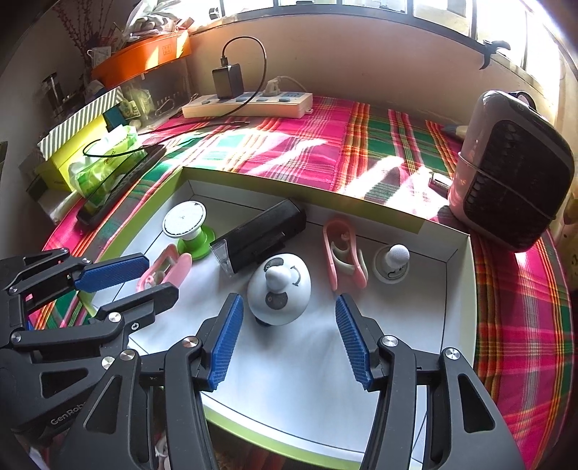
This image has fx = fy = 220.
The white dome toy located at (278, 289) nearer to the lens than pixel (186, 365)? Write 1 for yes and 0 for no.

0

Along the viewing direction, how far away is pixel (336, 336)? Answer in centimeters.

11.9 cm

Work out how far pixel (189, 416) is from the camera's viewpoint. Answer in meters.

0.042 m

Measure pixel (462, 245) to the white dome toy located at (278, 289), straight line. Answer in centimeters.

12.7 cm

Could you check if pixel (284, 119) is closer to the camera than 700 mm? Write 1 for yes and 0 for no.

1

